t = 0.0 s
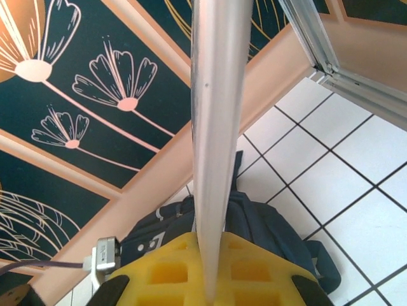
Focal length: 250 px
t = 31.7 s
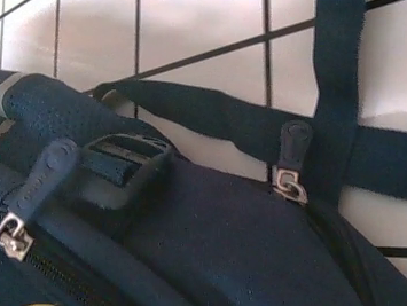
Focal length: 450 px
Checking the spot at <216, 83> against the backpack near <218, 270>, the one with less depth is the backpack near <218, 270>.
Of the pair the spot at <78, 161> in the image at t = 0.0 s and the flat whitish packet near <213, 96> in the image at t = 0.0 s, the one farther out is the spot at <78, 161> in the image at t = 0.0 s.
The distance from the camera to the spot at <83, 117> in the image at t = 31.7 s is 9 inches.
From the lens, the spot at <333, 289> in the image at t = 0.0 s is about 13 inches away.
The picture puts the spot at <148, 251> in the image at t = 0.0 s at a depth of 20 inches.
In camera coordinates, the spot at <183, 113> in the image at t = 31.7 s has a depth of 10 inches.
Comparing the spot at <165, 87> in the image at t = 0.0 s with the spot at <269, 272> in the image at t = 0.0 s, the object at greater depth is the spot at <165, 87> in the image at t = 0.0 s.
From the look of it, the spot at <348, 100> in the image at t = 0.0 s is 19 inches from the camera.
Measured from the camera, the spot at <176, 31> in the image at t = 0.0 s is 19 inches away.
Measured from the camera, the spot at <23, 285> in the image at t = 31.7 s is 8 inches away.
